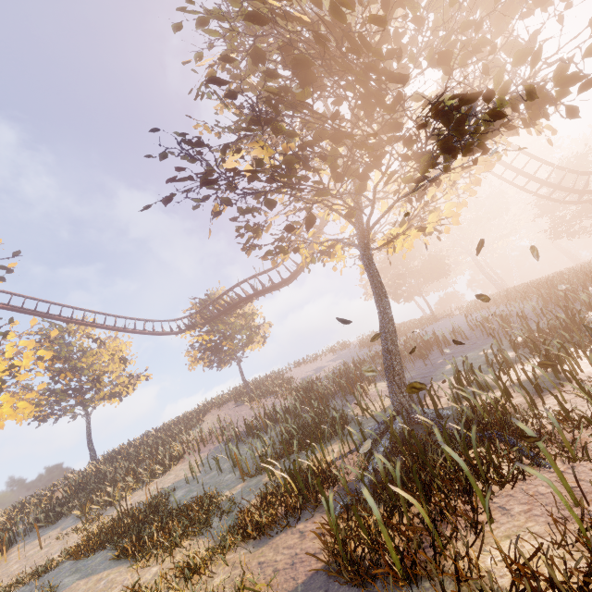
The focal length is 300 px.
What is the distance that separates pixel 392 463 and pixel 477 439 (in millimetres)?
1859

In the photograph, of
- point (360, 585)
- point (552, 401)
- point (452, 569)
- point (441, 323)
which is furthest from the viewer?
point (441, 323)

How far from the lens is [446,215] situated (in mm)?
11375

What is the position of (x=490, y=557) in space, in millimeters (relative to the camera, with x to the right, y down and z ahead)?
(2062, 2767, 3135)

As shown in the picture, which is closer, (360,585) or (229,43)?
(360,585)

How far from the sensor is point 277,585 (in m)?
4.52

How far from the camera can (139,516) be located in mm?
10461

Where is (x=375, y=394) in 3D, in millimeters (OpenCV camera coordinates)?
(3680, 4584, 13773)

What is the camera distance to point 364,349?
35031mm

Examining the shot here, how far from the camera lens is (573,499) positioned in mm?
3672

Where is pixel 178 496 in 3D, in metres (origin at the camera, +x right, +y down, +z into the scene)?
(-4.65, 7.89, 11.66)

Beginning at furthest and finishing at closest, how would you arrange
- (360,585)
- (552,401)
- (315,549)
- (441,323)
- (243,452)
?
(441,323) > (243,452) > (552,401) > (315,549) > (360,585)

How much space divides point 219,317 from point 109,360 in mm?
11865

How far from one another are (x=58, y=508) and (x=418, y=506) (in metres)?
21.4

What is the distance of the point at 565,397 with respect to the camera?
6.55 metres

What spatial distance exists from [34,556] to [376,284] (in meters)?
17.0

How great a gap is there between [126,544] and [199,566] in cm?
376

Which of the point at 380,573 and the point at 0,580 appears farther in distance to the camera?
the point at 0,580

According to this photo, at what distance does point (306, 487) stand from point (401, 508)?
3.25m

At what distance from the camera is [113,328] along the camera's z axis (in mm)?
29062

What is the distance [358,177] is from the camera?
7.09 meters

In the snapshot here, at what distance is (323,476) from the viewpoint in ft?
25.1

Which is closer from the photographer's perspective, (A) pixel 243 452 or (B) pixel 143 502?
(B) pixel 143 502
